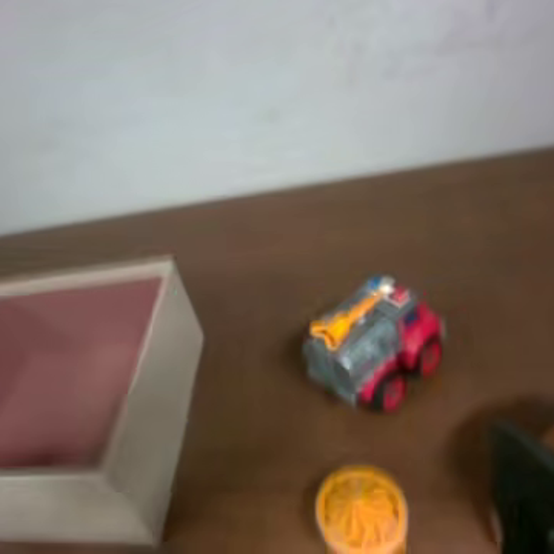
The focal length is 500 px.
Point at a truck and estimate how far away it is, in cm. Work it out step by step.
Position in the image: (373, 342)
Endpoints: (328, 391), (419, 300)
Span in pixels = sqrt((419 - 328)^2 + (391 - 300)^2) = 129 px
Actual span ≈ 8.9 cm
Distance = focal length * actual span / span in pixels = 500 * 8.9 / 129 = 34.5 cm
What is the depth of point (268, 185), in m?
0.647
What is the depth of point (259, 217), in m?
0.608
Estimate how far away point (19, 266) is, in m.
0.675
